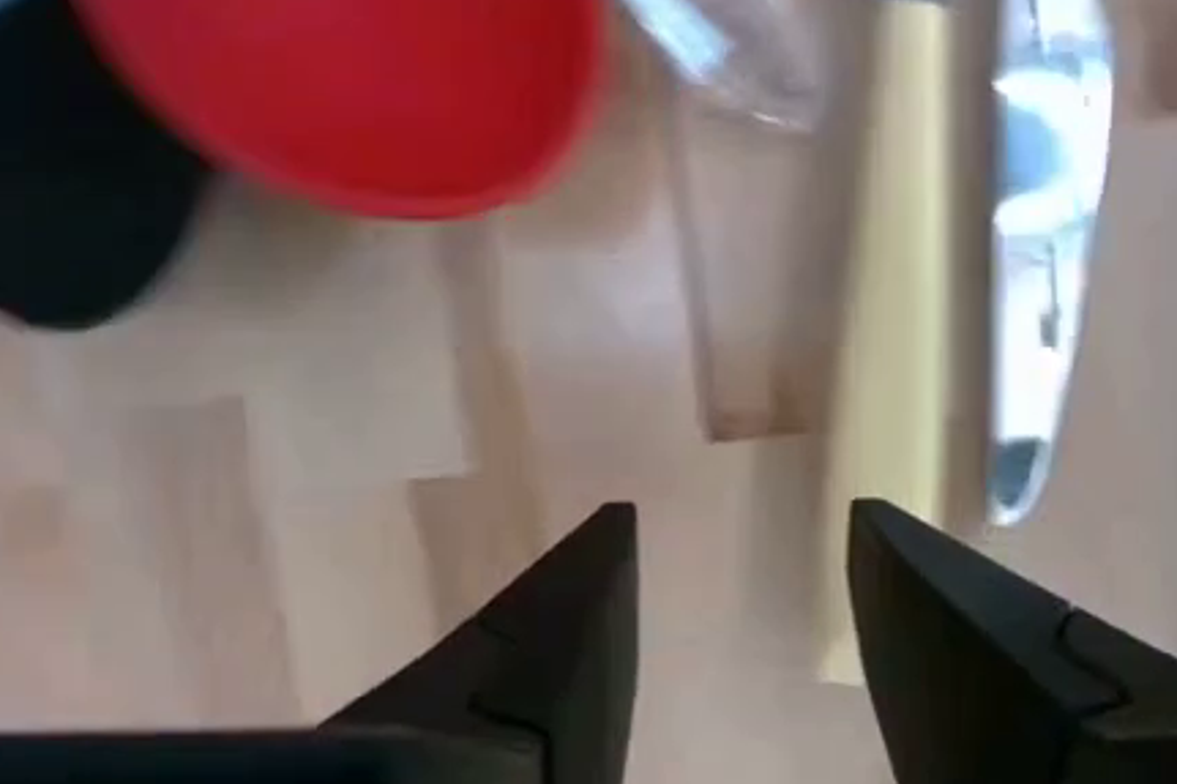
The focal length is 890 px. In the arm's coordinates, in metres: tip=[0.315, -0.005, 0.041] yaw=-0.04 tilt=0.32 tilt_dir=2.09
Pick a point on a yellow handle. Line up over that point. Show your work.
Yellow handle: at (905, 320)
Spot straight below the gripper: (781, 479)
Offset right in the picture ≈ 0.021 m
Offset up in the picture ≈ 0.028 m
Picture right, in the arm's axes = (cos(yaw), sin(yaw)) = (cos(-0.04), sin(-0.04)) = (0.999, -0.040)
Picture up, in the arm's axes = (-sin(yaw), cos(yaw)) = (0.040, 0.999)
Move = offset right * picture right + offset up * picture up = 0.021 * (0.999, -0.040) + 0.028 * (0.040, 0.999) = (0.022, 0.027) m
Goal = tip + move = (0.315, -0.005) + (0.022, 0.027) = (0.337, 0.022) m
Distance to move = sqrt(0.022^2 + 0.027^2) = 0.035 m
Already lined up (within 0.02 m)? 0.035 >= 0.02, so no
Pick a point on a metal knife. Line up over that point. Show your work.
Metal knife: at (1039, 184)
Spot straight below the gripper: (781, 479)
Offset right in the picture ≈ 0.041 m
Offset up in the picture ≈ 0.050 m
Picture right, in the arm's axes = (cos(yaw), sin(yaw)) = (cos(-0.04), sin(-0.04)) = (0.999, -0.040)
Picture up, in the arm's axes = (-sin(yaw), cos(yaw)) = (0.040, 0.999)
Move = offset right * picture right + offset up * picture up = 0.041 * (0.999, -0.040) + 0.050 * (0.040, 0.999) = (0.043, 0.048) m
Goal = tip + move = (0.315, -0.005) + (0.043, 0.048) = (0.358, 0.043) m
Distance to move = sqrt(0.043^2 + 0.048^2) = 0.064 m
Already lined up (within 0.02 m)? 0.064 >= 0.02, so no
